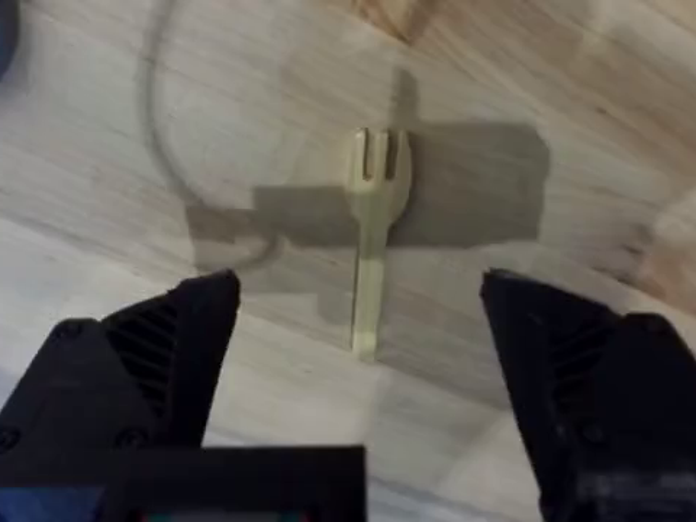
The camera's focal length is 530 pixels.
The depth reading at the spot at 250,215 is 221mm.
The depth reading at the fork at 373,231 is 218mm.
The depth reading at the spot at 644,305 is 242mm.
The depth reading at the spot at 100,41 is 185mm.
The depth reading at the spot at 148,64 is 189mm.
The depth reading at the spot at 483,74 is 189mm.
